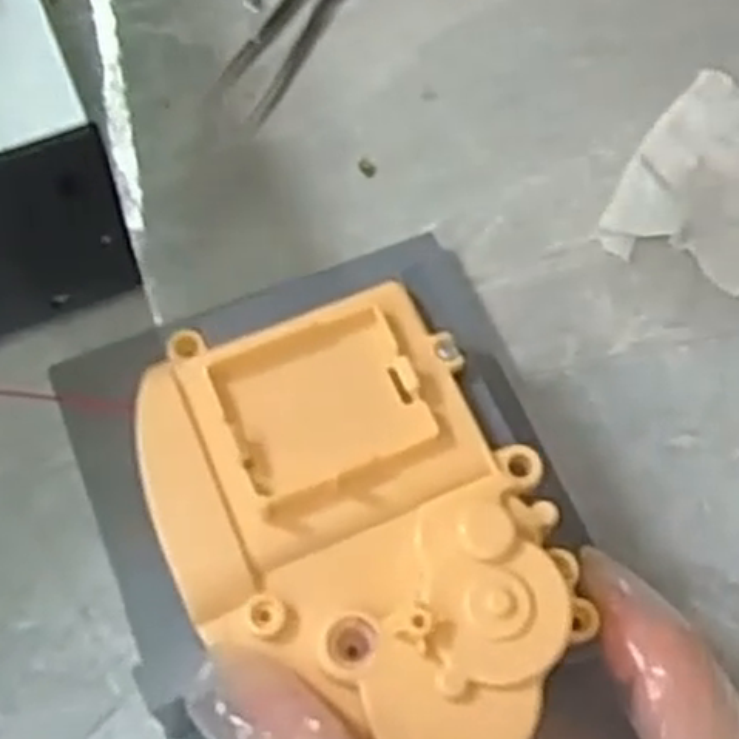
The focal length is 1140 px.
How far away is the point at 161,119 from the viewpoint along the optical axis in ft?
1.091

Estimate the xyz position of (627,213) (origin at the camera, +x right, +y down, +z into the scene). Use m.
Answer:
(0.072, -0.044, 0.319)

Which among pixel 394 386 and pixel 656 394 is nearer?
pixel 394 386

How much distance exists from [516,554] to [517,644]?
0.016 metres

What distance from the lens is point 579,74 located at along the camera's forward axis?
0.345m

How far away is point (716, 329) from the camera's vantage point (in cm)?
31.5

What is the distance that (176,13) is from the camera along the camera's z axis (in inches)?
13.68

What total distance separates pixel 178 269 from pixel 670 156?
0.145 m

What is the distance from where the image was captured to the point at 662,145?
1.084 ft

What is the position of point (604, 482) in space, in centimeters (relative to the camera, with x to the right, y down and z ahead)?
(6.0, 2.8, 29.5)

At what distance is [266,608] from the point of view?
0.738ft

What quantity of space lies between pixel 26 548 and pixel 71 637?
0.025 m

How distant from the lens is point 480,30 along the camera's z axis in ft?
1.149

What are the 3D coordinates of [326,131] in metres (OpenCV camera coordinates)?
(-0.013, -0.071, 0.334)

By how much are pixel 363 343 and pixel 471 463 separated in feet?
0.113

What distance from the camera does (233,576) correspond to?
22.7 centimetres

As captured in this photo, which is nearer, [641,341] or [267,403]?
[267,403]

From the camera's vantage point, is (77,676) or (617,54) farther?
(617,54)

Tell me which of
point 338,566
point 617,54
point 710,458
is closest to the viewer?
point 338,566

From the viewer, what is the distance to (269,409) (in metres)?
0.237

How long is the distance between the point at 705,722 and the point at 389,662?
63 mm

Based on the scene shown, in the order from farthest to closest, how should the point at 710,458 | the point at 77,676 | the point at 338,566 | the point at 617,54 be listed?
the point at 617,54 > the point at 710,458 > the point at 77,676 > the point at 338,566

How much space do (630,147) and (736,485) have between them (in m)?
0.103
